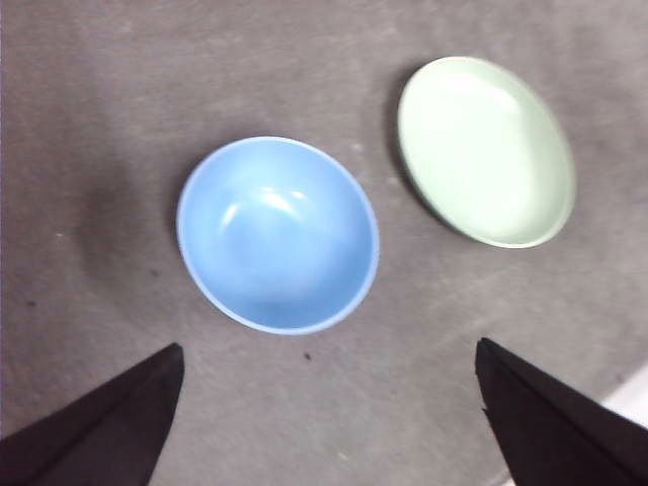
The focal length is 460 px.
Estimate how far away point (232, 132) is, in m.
0.372
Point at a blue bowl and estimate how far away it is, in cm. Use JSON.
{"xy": [278, 233], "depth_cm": 35.3}
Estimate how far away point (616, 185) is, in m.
0.534
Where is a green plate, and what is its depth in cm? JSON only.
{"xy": [486, 151], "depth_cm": 46.7}
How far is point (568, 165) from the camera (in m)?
0.477
